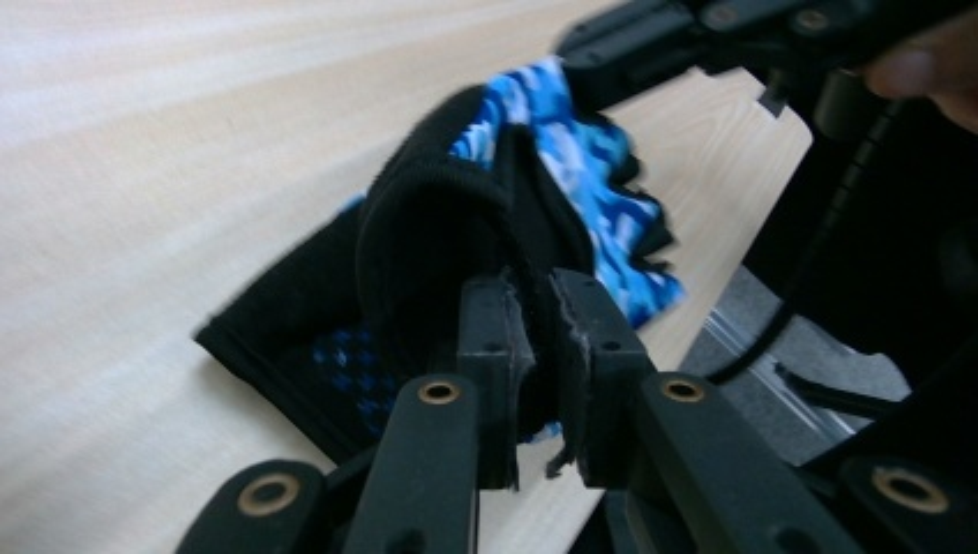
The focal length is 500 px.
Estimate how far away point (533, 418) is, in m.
0.091
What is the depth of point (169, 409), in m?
0.122
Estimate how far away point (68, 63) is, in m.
0.160
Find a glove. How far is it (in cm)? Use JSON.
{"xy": [497, 199], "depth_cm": 9.2}
